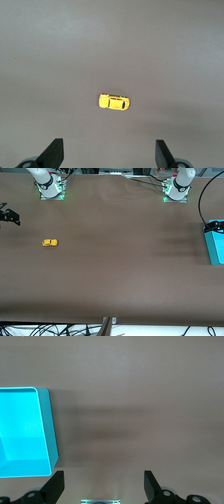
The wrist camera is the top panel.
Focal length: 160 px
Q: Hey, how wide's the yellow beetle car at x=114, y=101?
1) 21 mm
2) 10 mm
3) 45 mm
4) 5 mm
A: 3) 45 mm
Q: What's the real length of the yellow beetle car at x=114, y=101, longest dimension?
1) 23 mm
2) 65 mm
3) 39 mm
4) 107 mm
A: 4) 107 mm
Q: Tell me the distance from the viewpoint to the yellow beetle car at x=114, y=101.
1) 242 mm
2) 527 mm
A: 2) 527 mm
